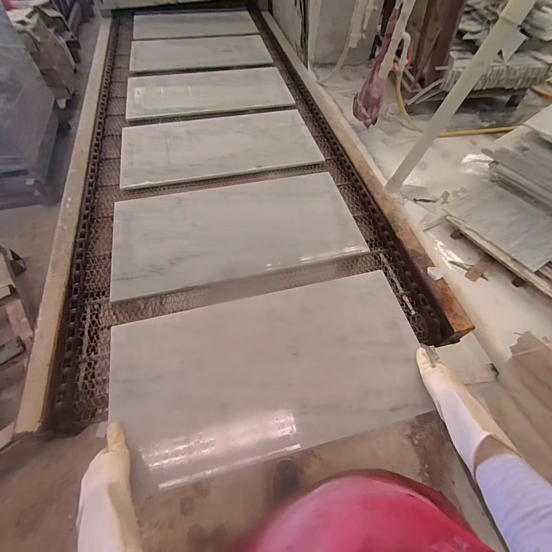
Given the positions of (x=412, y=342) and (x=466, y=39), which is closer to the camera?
(x=412, y=342)

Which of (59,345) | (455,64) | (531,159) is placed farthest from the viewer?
(455,64)

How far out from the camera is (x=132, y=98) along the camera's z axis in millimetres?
1013

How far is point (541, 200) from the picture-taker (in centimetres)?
167.7

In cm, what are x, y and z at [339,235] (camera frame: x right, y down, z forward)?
(16.4, -10.4, 74.4)

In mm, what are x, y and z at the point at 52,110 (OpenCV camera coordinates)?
(-1315, -975, 1704)

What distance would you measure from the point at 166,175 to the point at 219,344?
1.726ft

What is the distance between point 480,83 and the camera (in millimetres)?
2086

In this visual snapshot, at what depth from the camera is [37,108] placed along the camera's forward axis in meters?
1.556

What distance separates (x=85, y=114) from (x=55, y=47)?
1.591 m

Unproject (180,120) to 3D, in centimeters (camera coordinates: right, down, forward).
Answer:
(-32.3, -52.5, 97.9)

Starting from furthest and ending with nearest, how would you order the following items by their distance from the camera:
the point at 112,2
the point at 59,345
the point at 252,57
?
the point at 112,2 > the point at 252,57 > the point at 59,345

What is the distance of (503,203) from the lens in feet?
5.371

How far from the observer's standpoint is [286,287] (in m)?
0.673

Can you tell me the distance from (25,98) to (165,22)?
81.5 centimetres

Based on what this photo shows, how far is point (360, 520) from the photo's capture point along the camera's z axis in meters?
0.304

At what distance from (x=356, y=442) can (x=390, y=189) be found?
1319 mm

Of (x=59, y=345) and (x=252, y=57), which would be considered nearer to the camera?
(x=59, y=345)

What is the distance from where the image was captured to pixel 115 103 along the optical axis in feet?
3.296

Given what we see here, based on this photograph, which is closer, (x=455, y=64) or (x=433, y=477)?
(x=433, y=477)

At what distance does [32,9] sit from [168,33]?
122.6 centimetres

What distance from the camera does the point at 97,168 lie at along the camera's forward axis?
83.2 cm

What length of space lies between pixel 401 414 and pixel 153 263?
59.8 cm
